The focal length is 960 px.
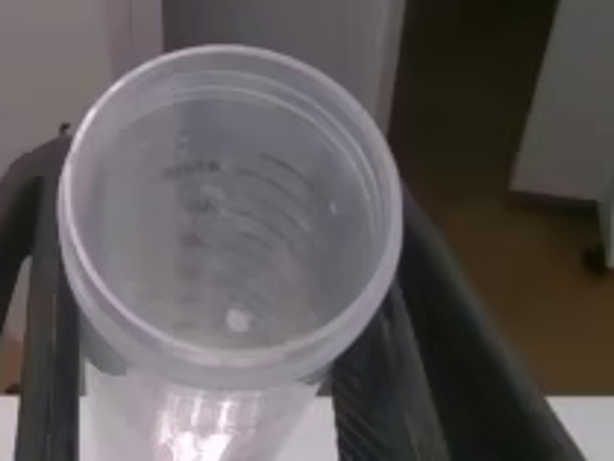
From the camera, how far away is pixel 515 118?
1914 millimetres

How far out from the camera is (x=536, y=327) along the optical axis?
151.4 cm

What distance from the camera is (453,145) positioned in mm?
1839

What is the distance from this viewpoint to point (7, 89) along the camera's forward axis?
3.605 feet

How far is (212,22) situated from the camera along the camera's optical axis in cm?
118.5

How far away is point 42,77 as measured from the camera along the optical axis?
103.3 centimetres

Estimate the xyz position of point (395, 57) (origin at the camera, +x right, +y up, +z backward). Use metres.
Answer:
(0.092, 0.195, -1.113)

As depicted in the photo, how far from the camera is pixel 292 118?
0.369 ft

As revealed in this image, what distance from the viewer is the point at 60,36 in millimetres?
971

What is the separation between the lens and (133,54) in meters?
0.928
